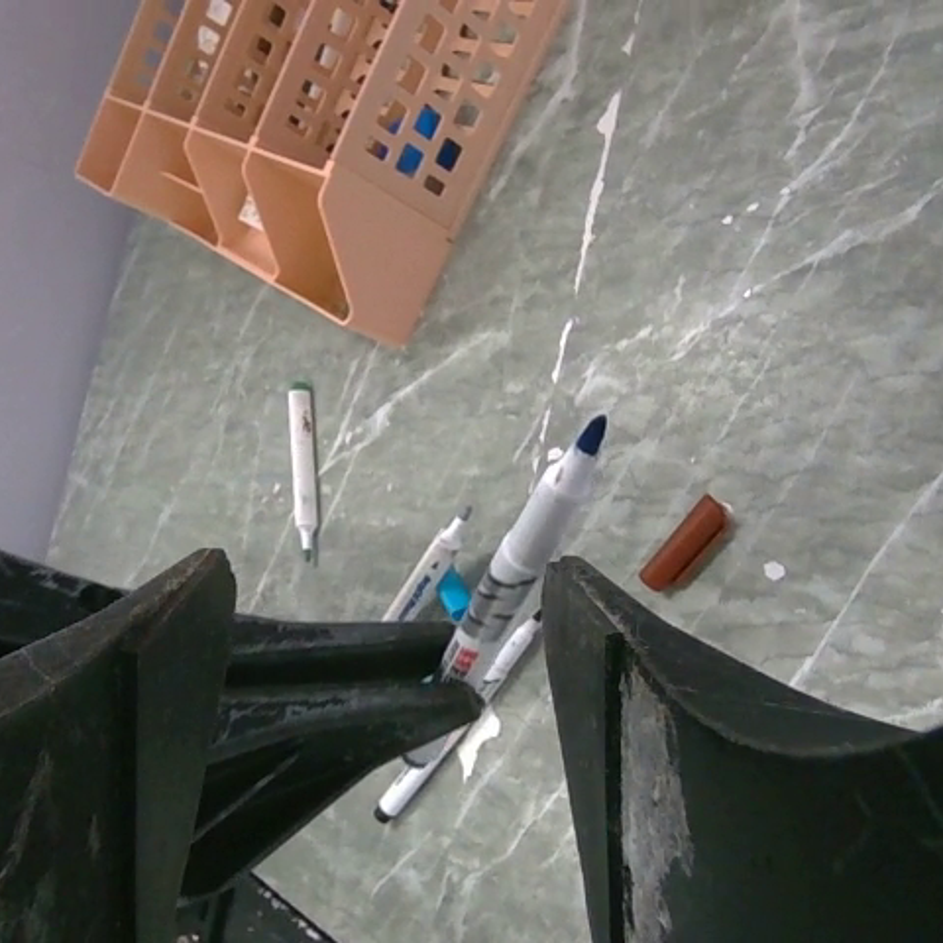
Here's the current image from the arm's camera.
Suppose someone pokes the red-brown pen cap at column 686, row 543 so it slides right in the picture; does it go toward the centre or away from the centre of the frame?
away from the centre
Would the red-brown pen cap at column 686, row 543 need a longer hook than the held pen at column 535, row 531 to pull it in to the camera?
yes
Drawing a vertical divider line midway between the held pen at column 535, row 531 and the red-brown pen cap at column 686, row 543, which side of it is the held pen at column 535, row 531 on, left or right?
left
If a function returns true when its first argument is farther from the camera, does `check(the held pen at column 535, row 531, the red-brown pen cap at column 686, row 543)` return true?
no
